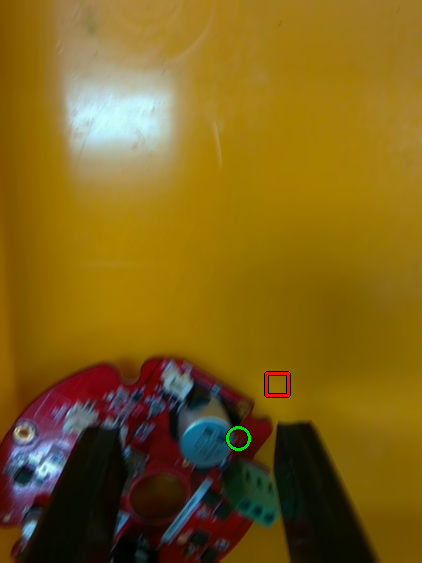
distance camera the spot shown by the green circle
The spot shown by the green circle sits about 115mm away.

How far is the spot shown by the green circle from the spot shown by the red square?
Just about 22mm.

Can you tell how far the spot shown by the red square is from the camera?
Roughly 119mm.

